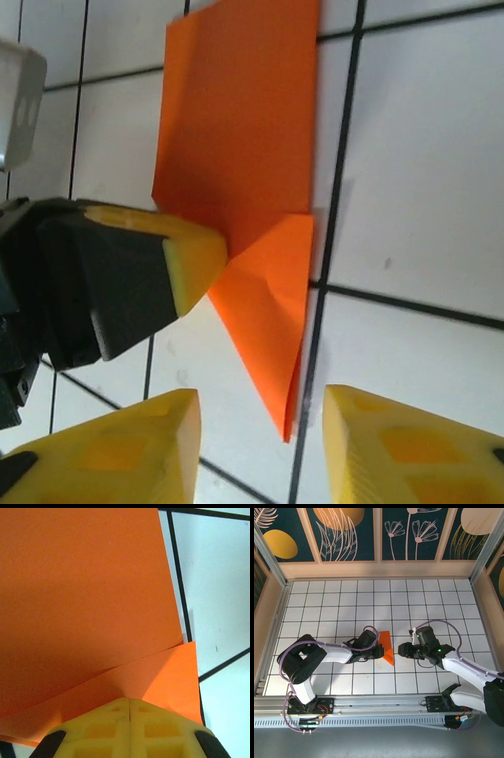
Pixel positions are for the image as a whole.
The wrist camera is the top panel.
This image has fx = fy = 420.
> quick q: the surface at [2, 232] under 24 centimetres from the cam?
yes
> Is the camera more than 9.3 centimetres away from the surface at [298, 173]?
yes
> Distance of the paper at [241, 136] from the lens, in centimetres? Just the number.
19.3
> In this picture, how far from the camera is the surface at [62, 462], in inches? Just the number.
2.5
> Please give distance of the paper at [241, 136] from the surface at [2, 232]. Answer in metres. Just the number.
0.108
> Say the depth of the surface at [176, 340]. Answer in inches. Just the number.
8.6
